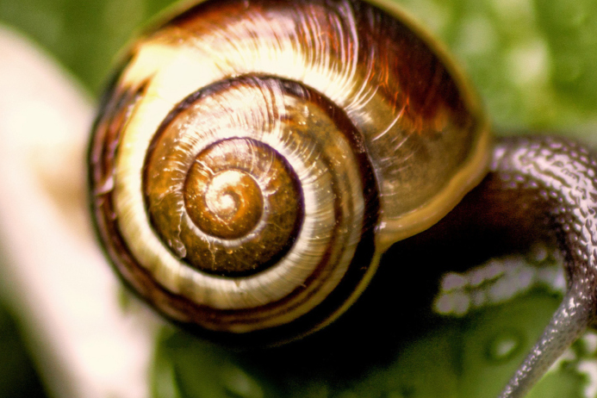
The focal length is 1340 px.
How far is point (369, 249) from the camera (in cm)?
7.0
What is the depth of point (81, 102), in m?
0.083
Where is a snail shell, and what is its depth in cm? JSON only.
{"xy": [276, 153], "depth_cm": 6.7}
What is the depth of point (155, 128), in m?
0.069
